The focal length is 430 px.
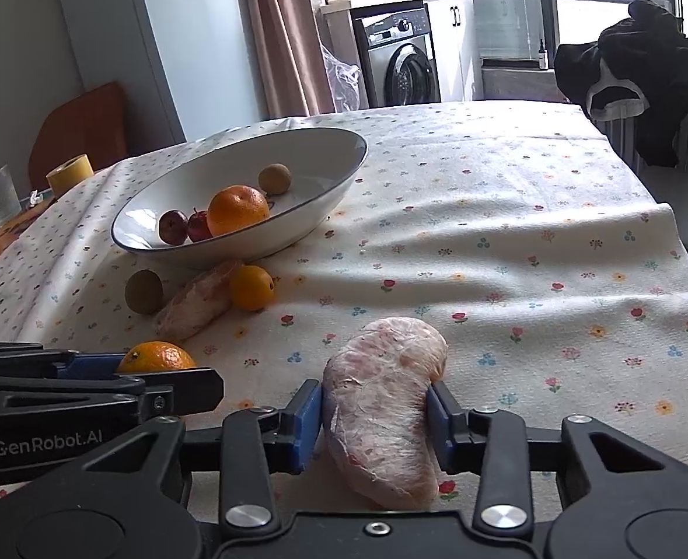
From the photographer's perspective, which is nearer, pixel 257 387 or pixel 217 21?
pixel 257 387

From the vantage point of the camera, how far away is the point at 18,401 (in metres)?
0.10

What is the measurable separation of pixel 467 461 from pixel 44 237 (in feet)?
1.87

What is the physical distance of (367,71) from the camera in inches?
64.23

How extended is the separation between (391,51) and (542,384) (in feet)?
6.11

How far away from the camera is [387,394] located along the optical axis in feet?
0.42

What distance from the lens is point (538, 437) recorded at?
0.280 ft

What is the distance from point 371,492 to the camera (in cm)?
10.9

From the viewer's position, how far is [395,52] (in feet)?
5.68

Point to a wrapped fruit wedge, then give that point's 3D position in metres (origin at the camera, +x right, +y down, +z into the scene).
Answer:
(385, 408), at (0.012, 0.038, 0.125)

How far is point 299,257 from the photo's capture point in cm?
28.1

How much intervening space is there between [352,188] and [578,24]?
2720 mm

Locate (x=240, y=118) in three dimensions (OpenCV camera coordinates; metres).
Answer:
(-0.321, -0.488, 1.236)

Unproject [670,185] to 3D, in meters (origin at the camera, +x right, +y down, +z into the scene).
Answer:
(0.794, -0.237, 0.831)

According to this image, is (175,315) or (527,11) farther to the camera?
(527,11)

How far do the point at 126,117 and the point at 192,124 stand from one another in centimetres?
28.0

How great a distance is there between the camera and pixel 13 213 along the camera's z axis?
2.176 ft

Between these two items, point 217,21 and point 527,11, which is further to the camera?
point 527,11
